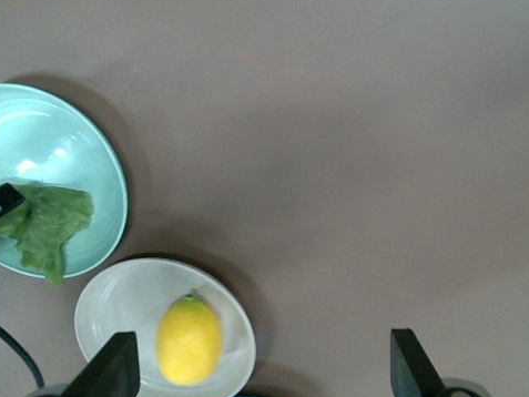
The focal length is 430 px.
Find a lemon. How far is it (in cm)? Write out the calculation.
Position in the image: (189, 338)
Edge pixels: (188, 296), (188, 385)
Apparent size = 385 - 296 = 89 px
Actual size: about 8.1 cm
Depth = focal length * actual size / apparent size = 430 * 8.1 / 89 = 39.1 cm
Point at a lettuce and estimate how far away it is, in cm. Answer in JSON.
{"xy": [46, 224], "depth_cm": 39.4}
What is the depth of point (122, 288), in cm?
44.4
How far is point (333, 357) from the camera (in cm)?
45.5
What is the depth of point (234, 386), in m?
0.443
